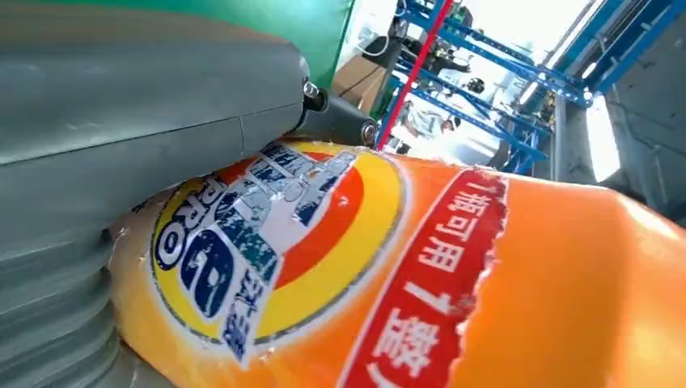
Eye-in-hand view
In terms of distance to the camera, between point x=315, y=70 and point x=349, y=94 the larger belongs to point x=349, y=94.
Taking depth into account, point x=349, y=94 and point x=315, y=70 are 7 inches apart.
